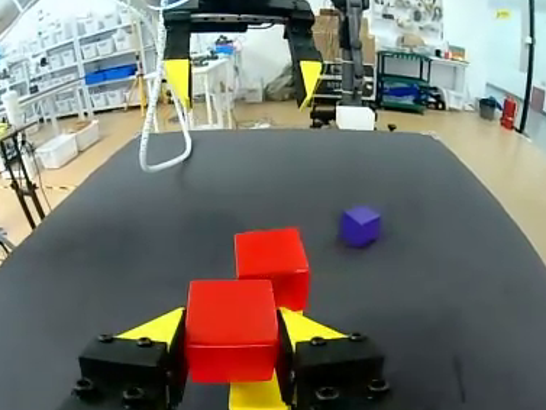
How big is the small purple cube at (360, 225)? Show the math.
Actual size ~ 4.3 cm
Edge pixels: (360, 206), (360, 247)
Apparent size = 247 - 206 = 41 px
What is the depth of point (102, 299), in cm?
26.2
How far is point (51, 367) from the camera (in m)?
0.192
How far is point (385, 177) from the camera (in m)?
0.421
